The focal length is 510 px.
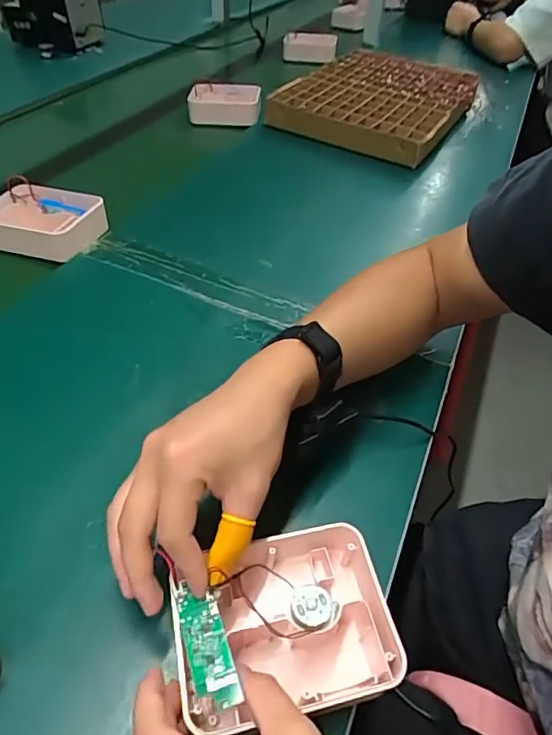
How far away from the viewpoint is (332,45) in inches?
48.70

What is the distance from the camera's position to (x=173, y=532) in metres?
0.279

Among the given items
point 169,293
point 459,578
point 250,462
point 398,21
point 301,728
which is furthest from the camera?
point 398,21

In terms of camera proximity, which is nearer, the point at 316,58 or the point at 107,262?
the point at 107,262

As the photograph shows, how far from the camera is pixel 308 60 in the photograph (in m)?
1.217

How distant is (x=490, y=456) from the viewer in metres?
1.327

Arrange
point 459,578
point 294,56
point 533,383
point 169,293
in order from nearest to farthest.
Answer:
point 459,578 → point 169,293 → point 294,56 → point 533,383

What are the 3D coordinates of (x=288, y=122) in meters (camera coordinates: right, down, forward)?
(0.021, -0.405, 0.840)

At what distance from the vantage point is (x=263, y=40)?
1280 millimetres

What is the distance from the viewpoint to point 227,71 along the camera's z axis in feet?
3.691

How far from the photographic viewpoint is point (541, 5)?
45.72 inches

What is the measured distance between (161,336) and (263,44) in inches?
42.29

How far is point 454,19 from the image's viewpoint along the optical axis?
4.726 feet

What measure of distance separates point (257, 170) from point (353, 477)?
666 millimetres

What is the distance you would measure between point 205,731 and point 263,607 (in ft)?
0.259

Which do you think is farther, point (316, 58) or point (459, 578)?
point (316, 58)

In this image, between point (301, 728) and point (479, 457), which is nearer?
point (301, 728)

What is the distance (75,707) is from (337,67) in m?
1.088

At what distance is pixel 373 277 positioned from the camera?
0.432 meters

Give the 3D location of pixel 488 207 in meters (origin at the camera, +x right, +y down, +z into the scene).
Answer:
(0.160, -0.121, 0.383)

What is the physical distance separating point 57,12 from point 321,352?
3.844 feet

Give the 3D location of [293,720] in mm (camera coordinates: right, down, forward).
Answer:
(9, 175, 252)

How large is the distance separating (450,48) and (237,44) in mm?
625
